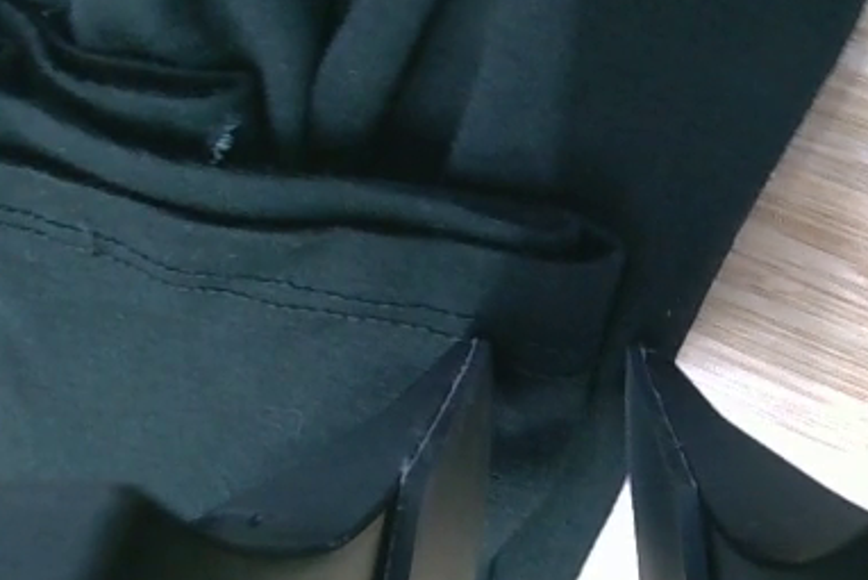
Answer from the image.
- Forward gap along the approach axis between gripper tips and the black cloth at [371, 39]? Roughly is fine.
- Depth-wise, along the approach, the black cloth at [371, 39] lies in front of the fingers by 28 mm.
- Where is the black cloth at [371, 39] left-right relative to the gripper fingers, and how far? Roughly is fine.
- Centering the tool tip on the black cloth at [371, 39] calls for a sideways translation of 27 mm left.
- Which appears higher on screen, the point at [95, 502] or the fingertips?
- The fingertips are higher in the picture.
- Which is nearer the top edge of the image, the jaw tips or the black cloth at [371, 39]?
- The black cloth at [371, 39] is closer to the top edge than the jaw tips.
